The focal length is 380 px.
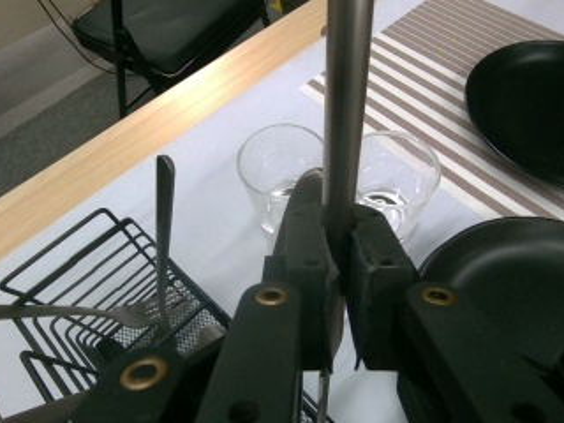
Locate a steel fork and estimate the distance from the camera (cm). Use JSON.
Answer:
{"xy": [36, 311], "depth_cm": 21.6}

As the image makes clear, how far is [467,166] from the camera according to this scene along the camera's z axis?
38.2 cm

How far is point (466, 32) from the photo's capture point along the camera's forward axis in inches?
19.17

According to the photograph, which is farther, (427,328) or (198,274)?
(198,274)

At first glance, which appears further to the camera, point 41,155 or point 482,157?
point 41,155

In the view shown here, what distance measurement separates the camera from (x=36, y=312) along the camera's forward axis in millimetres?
216

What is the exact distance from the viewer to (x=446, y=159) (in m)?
0.389

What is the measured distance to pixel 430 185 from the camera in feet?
0.941

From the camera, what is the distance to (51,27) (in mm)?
1677

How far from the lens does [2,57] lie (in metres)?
1.606

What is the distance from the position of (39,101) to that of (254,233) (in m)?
1.471

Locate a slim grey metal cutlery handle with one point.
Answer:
(348, 97)

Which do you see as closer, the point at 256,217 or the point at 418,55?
the point at 256,217

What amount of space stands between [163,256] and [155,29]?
91.7cm

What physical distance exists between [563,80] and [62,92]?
62.50 inches

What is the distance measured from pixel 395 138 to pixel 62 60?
168.4 centimetres

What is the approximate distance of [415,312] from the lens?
0.067m

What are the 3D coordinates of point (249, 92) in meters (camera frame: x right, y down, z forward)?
(-0.039, -0.144, 0.464)

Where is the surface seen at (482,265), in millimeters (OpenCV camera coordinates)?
(165, 44, 308)
